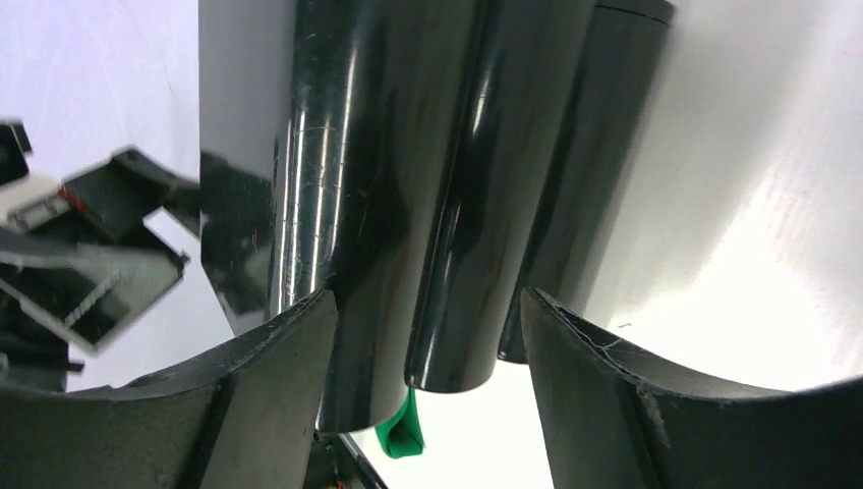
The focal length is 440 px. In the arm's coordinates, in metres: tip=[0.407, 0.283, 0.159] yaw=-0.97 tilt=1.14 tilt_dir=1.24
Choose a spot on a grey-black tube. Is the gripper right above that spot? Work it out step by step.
Grey-black tube: at (630, 22)
Spot straight below the gripper: (502, 284)
Gap right in the image: about 0.016 m
Gap up in the image: about 0.110 m
Image right, in the arm's axes = (cos(yaw), sin(yaw)) = (cos(-0.97), sin(-0.97)) = (0.565, -0.825)
Image up, in the arm's axes = (-sin(yaw), cos(yaw)) = (0.825, 0.565)
Move = gap right * image right + gap up * image up = 0.016 * (0.565, -0.825) + 0.110 * (0.825, 0.565) = (0.100, 0.049) m
New position = tip + move = (0.407, 0.283) + (0.100, 0.049) = (0.507, 0.332) m
Length of the move = sqrt(0.100^2 + 0.049^2) = 0.111 m
Lined up (within 0.02 m)? 0.111 >= 0.02, so no
